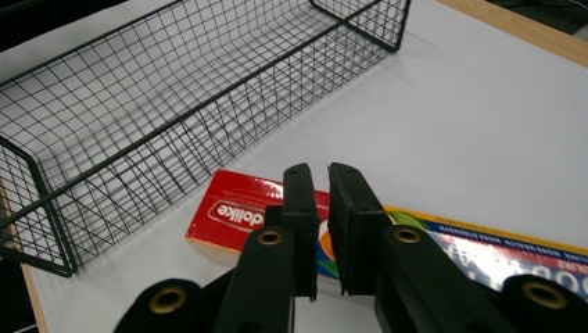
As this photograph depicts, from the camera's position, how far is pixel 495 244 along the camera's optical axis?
169mm

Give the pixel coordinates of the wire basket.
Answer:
(172, 90)

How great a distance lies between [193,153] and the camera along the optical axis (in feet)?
0.921

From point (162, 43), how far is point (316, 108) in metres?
0.223

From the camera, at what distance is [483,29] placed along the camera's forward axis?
0.347 meters

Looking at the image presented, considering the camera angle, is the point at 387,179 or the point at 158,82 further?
the point at 158,82

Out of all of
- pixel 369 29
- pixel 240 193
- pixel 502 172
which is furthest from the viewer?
pixel 369 29

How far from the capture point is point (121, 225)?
0.247 m

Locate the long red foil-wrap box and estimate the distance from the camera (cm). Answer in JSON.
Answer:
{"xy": [237, 211], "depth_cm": 19.0}

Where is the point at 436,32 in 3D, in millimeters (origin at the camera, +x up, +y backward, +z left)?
(156, -350, -167)

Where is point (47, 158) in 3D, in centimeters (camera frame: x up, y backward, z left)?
(0.7, -28.7, 23.6)

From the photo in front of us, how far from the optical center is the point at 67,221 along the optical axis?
250 mm

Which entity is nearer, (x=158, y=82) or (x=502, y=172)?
(x=502, y=172)

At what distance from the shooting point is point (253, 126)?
0.961 ft

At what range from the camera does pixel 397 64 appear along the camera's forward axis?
0.326 metres

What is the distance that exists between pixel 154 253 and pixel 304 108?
0.185 m

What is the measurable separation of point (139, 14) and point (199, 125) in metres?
0.240

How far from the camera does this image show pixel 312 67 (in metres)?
0.332

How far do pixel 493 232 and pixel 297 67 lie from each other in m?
0.244
